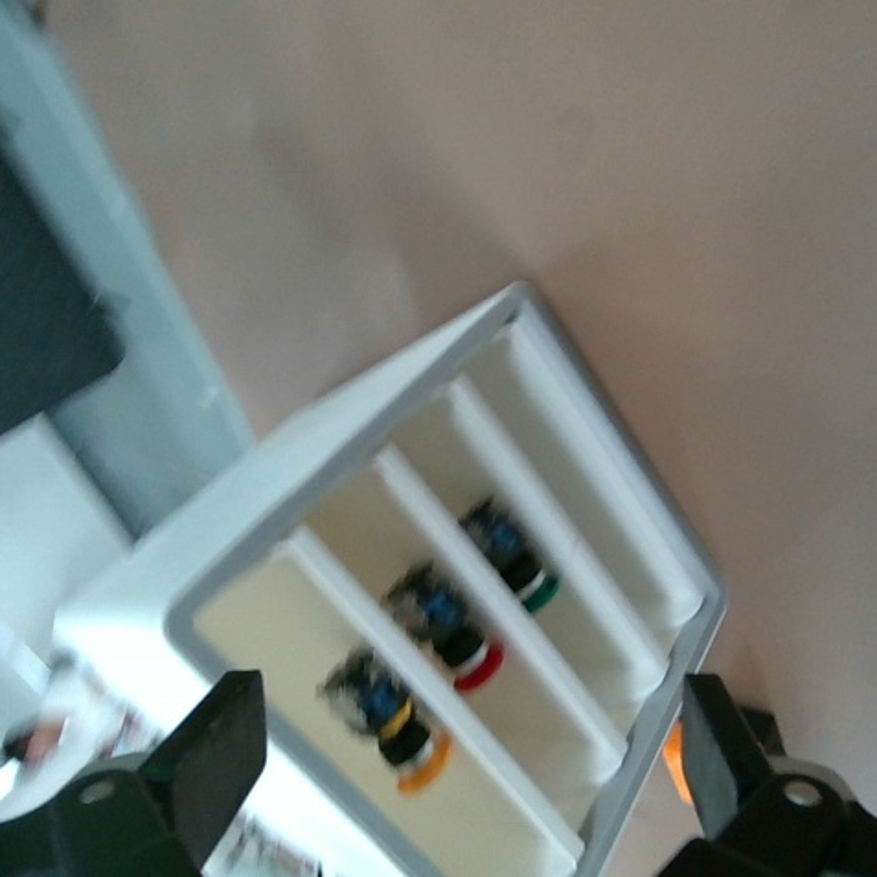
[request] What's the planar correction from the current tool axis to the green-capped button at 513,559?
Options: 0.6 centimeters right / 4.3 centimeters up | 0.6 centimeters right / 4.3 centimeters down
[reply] 0.6 centimeters right / 4.3 centimeters down
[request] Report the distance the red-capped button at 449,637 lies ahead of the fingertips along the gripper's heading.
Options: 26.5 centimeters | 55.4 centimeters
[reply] 26.5 centimeters
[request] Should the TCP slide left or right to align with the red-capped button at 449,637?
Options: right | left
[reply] left
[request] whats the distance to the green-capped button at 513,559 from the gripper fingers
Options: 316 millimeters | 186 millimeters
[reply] 316 millimeters
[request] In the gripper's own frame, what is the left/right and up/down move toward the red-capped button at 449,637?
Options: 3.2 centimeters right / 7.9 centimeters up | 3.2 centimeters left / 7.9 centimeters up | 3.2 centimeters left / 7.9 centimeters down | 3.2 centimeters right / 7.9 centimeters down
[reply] 3.2 centimeters left / 7.9 centimeters down
